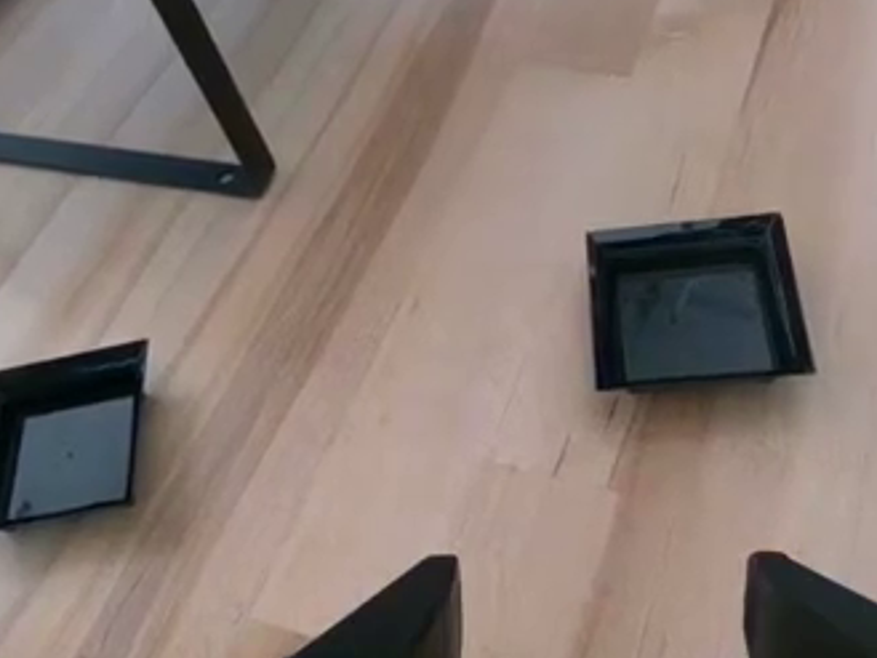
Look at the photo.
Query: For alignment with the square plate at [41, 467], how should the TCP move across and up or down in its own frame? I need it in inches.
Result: 7 in to the left, 2 in down
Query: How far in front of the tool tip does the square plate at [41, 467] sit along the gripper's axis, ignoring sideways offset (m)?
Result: 0.16 m
